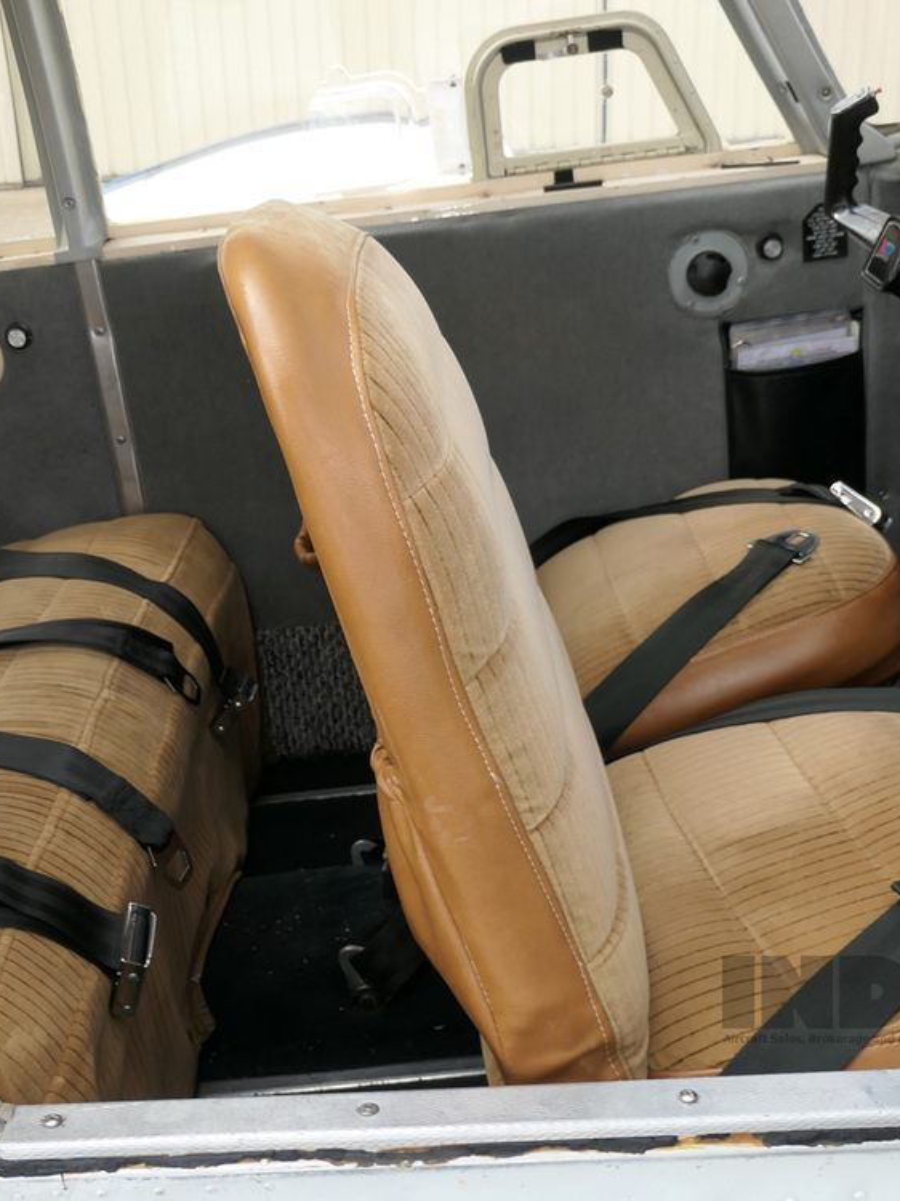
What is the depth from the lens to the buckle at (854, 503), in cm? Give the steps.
Edge pixels: (829, 485), (888, 524)
Real size across the line of sight ≈ 8.3 cm
Apparent size = √((888 - 829)² + (524 - 485)²) = 71 px
Focal length ≈ 1200 px
Distance = focal length × real size / apparent size = 1200 × 8.3 / 71 = 140.3 cm
